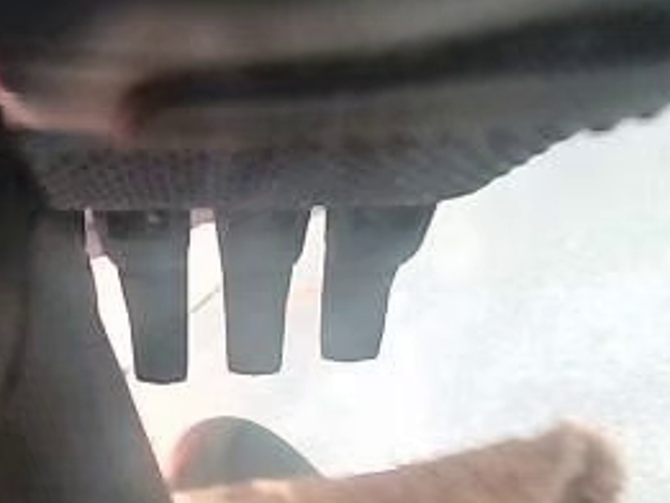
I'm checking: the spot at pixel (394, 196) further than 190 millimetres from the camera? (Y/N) N
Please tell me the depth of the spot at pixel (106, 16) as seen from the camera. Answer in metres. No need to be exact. 0.05 metres
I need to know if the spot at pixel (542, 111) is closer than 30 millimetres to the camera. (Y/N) N
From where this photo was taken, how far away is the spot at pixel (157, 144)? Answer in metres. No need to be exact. 0.06 metres
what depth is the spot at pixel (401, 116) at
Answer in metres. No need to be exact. 0.07 metres
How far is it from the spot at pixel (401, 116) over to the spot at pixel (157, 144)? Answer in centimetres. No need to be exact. 2 centimetres
